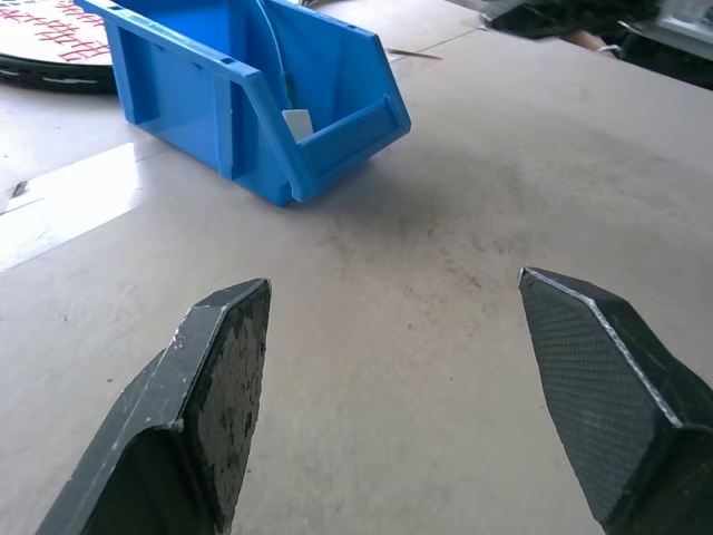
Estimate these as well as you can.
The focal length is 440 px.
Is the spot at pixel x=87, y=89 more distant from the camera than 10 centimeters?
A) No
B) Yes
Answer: B
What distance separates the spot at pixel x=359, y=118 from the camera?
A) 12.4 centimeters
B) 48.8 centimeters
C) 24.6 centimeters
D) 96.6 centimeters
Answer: C
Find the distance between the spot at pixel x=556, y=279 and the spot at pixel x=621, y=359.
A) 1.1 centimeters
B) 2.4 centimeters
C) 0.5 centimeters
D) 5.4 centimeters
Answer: B
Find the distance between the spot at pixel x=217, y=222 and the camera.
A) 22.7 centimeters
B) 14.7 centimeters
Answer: A
